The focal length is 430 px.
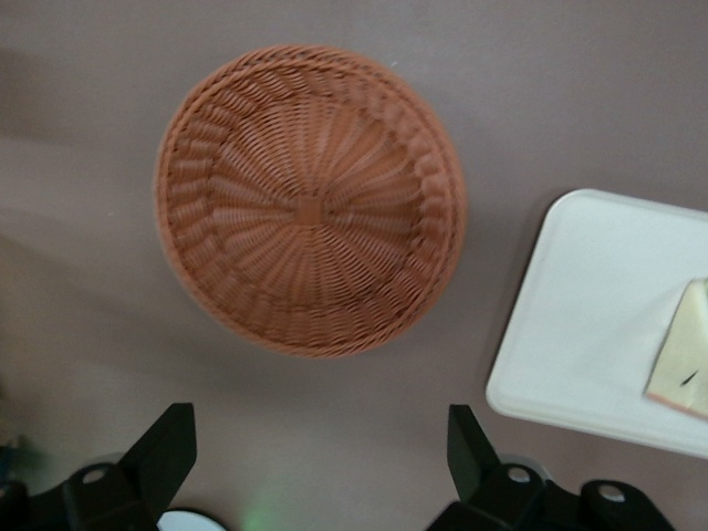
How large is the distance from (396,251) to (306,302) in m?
0.115

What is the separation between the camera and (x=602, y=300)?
450 millimetres

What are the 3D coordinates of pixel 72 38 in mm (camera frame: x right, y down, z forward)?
(-278, -228, 417)

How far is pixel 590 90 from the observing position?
387mm

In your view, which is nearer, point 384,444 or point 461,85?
point 461,85

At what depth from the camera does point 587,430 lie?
1.652ft

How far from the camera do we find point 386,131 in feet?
1.323

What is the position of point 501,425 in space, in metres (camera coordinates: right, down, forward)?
(0.175, 0.186, 0.516)

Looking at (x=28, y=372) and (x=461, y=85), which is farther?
(x=28, y=372)

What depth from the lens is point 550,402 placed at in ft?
1.631

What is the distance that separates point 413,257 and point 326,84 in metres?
0.182

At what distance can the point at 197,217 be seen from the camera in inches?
17.25

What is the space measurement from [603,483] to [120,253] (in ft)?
1.699

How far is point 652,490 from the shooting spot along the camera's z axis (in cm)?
52.6

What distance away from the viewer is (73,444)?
598 mm

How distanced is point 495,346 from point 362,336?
6.17 inches
